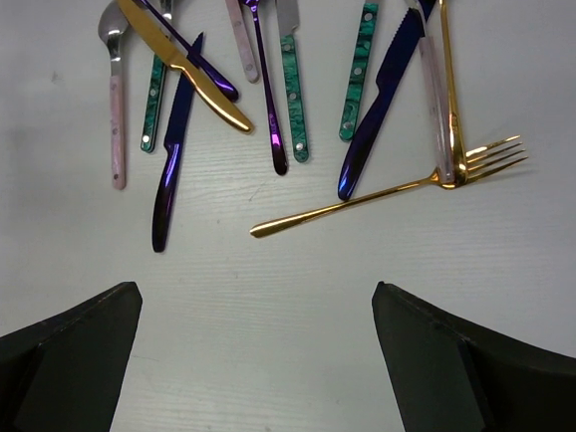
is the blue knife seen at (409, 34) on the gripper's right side Yep
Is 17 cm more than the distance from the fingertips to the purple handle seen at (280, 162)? Nope
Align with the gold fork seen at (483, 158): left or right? Right
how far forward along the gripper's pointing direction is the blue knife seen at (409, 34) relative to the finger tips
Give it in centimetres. 24.6 cm
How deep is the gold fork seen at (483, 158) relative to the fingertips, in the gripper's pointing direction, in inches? 6.1 in
